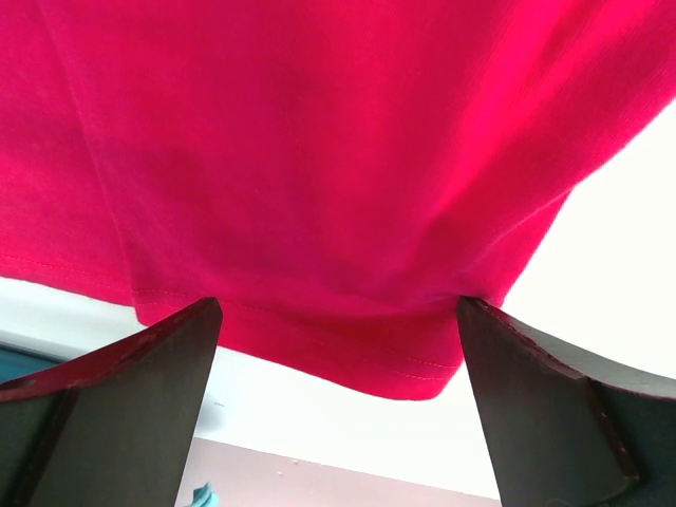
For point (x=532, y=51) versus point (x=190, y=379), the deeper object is point (x=190, y=379).
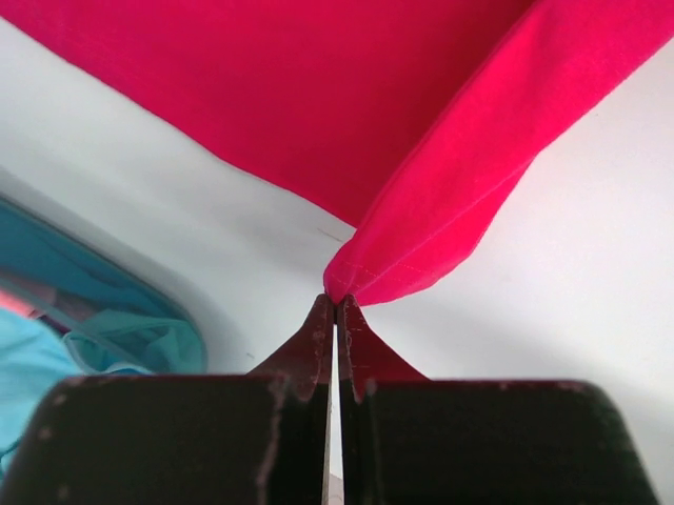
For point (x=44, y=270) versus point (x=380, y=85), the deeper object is point (x=44, y=270).
